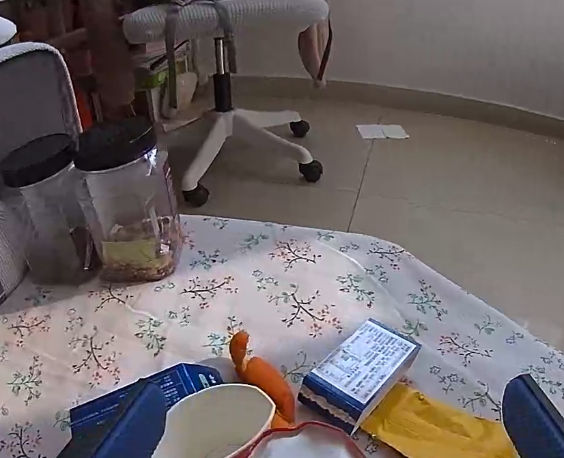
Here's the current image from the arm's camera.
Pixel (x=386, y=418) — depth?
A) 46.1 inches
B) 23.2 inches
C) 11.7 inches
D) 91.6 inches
C) 11.7 inches
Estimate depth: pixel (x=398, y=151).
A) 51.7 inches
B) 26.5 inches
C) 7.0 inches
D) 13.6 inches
A) 51.7 inches
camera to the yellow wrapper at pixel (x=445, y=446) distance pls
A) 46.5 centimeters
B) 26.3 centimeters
B) 26.3 centimeters
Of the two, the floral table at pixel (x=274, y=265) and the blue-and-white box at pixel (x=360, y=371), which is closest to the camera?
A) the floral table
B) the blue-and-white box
B) the blue-and-white box
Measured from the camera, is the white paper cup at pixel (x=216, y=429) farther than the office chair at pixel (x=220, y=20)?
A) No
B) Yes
A) No
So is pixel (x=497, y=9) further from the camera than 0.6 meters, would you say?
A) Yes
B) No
A) Yes
